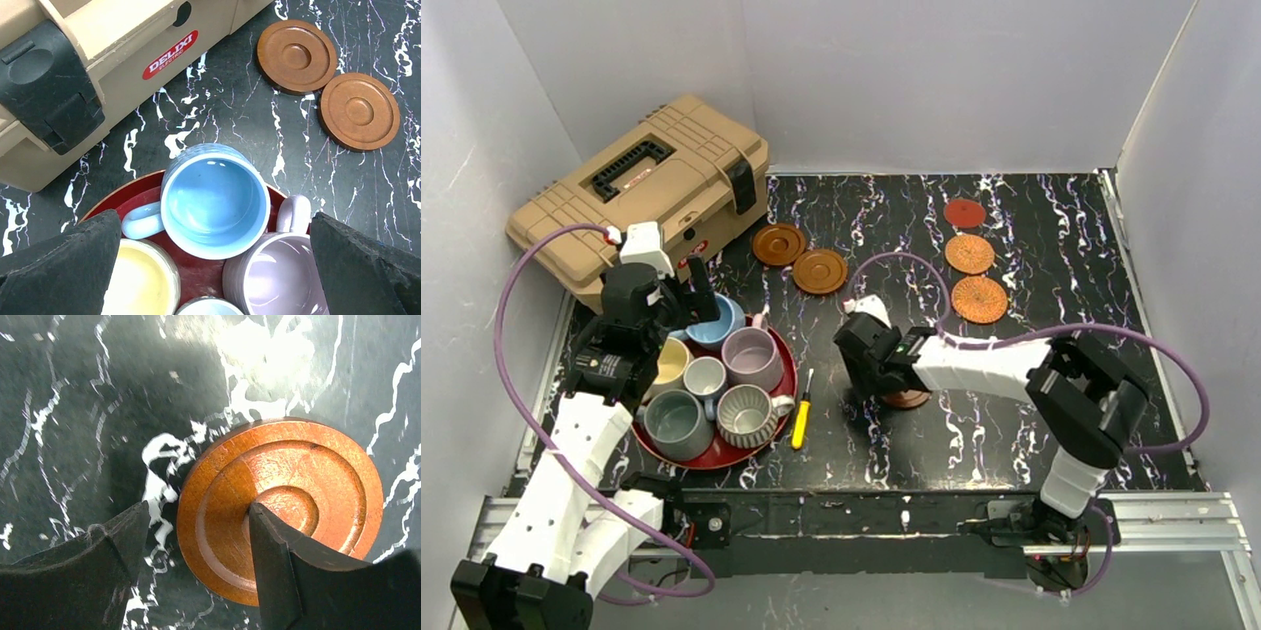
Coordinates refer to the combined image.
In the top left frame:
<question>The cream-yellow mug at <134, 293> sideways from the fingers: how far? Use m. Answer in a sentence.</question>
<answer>Seen from the wrist camera, the cream-yellow mug at <134, 293> is offset from the fingertips by 0.067 m to the left.</answer>
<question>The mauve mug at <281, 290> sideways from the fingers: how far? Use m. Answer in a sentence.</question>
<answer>Seen from the wrist camera, the mauve mug at <281, 290> is offset from the fingertips by 0.066 m to the right.</answer>
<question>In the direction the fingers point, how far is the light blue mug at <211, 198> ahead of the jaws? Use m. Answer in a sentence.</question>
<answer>For the fingertips to be even with the light blue mug at <211, 198>, the arm must advance 0.114 m.</answer>
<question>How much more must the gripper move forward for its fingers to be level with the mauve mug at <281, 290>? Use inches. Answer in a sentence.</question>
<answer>The axial distance from the jaws to the mauve mug at <281, 290> is 1.6 in.</answer>
